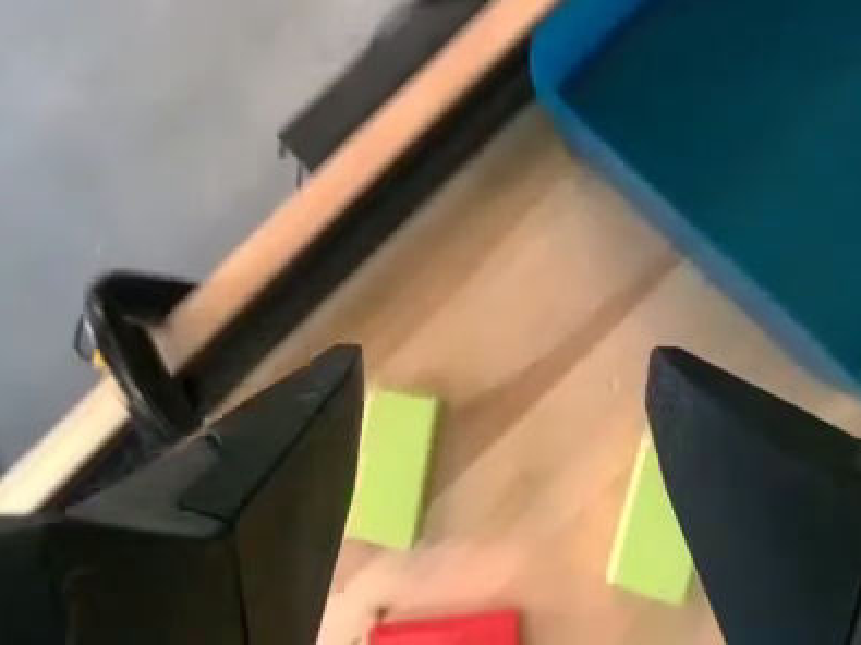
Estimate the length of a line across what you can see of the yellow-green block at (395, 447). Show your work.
True size ≈ 6.0 cm
Edge pixels: (381, 546), (403, 395)
Apparent size = √((403 - 381)² + (546 - 395)²) = 153 px
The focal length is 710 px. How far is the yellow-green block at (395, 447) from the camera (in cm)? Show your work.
Distance = focal length × true size / apparent size = 710 × 6.0 / 153 = 27.8 cm
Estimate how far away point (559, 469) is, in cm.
29.0
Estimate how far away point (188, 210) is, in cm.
124.4
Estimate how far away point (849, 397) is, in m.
0.279
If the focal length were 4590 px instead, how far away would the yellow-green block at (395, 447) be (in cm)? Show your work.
Distance = focal length × true size / apparent size = 4590 × 6.0 / 153 = 180.0 cm
